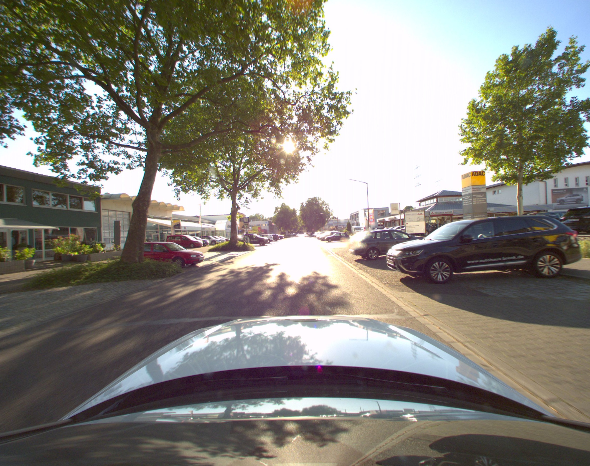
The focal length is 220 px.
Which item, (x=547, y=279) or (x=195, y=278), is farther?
(x=195, y=278)

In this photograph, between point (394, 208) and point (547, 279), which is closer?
point (547, 279)

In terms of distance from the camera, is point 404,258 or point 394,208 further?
point 394,208

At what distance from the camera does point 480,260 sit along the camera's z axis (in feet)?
19.2

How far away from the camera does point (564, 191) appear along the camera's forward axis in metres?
32.3

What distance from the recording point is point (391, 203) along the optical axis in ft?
109

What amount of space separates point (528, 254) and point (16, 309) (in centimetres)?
1279

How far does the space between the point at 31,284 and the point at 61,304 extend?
401 cm

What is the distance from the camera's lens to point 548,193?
3239 centimetres

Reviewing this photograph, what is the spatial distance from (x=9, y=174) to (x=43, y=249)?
568 centimetres

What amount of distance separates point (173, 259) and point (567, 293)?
14.3 meters

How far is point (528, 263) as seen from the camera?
18.7 feet

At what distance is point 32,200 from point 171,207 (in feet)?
46.5

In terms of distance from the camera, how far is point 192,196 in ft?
84.7

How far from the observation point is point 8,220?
48.7 ft

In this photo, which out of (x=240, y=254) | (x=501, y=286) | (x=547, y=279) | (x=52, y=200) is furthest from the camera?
(x=52, y=200)

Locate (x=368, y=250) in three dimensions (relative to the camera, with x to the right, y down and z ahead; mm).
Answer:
(3565, 963, 11306)

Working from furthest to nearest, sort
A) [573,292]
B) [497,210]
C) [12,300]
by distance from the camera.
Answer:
[497,210] → [12,300] → [573,292]

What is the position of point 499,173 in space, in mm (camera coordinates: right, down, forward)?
(17474, -5065, 19292)

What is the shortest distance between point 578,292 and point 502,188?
46270 millimetres

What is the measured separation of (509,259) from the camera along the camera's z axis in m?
5.75

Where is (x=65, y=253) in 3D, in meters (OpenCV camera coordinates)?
(-15.77, 1.47, 14.91)

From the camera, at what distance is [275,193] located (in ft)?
81.6
